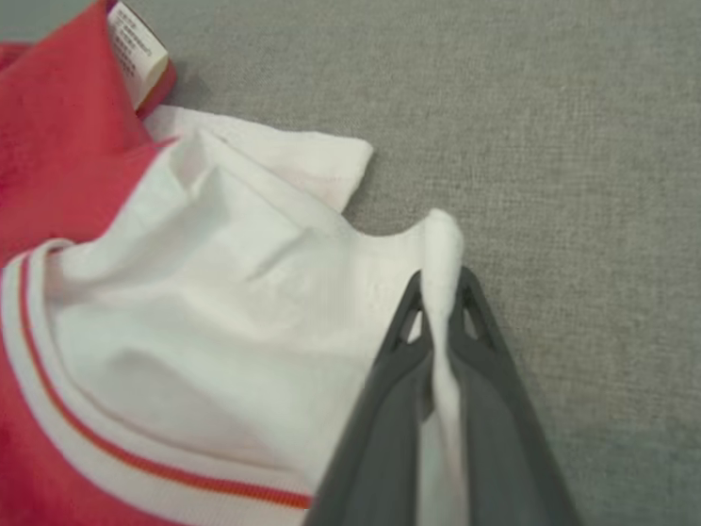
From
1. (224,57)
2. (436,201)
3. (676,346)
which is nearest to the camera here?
(676,346)

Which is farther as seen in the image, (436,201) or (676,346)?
(436,201)

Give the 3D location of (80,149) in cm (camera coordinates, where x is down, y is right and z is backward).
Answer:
(-3.8, -8.9, -16.8)

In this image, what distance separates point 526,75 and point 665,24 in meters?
0.045

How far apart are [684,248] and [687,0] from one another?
0.085 meters

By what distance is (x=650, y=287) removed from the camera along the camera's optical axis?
10.3 cm

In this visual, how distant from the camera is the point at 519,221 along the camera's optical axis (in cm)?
12.2

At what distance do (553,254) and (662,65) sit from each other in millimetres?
68

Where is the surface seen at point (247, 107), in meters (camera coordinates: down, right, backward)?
(-0.057, -0.037, -0.176)

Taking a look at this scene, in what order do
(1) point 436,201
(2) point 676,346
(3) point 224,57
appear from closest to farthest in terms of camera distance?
(2) point 676,346, (1) point 436,201, (3) point 224,57

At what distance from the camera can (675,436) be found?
9.2 centimetres

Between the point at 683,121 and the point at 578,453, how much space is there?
9.2 cm

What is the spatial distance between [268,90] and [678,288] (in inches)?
5.86

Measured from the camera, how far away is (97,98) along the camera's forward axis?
16.7 centimetres

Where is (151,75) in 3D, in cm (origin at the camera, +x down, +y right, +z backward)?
(-6.8, -7.2, -17.7)

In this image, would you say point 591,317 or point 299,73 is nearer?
point 591,317

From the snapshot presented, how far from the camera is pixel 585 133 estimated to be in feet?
0.402

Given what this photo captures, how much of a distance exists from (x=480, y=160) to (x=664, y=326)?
0.066 meters

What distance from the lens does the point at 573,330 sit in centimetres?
10.7

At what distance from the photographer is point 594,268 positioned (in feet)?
0.360

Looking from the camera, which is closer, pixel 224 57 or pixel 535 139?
pixel 535 139

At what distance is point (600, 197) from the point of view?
0.115 m

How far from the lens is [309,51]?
0.576ft
